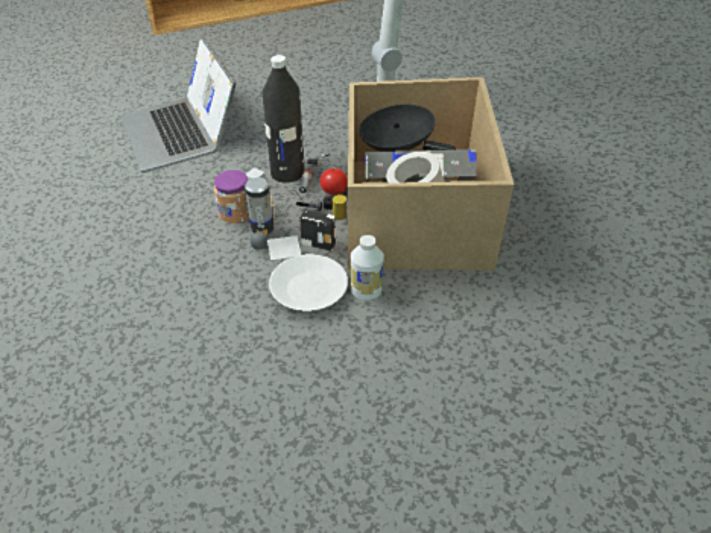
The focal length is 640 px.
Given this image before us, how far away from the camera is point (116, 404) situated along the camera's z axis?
1.12 metres

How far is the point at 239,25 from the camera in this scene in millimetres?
2282

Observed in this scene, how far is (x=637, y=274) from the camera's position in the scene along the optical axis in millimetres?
1374

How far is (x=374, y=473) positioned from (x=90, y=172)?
3.690ft

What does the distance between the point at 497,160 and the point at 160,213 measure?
2.567ft

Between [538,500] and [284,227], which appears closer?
[538,500]

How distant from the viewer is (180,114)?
1.82 metres

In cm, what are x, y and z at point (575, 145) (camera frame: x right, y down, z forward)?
(53.5, -30.4, 169.9)

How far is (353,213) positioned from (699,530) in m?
0.74

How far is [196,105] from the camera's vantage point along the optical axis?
1.81 meters

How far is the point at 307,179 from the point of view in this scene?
1577 millimetres

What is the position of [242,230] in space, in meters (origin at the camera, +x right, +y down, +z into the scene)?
(-0.266, -0.087, 1.470)

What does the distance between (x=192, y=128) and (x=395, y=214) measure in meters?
0.79

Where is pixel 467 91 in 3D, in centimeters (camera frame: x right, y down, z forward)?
(24.8, -40.2, 152.5)

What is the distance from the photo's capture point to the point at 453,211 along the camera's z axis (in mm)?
1270

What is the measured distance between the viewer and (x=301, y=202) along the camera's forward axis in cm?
151.6

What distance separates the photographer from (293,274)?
1.36 meters

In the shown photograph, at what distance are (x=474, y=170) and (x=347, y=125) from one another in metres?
0.52

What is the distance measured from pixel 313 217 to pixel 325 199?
15.2cm
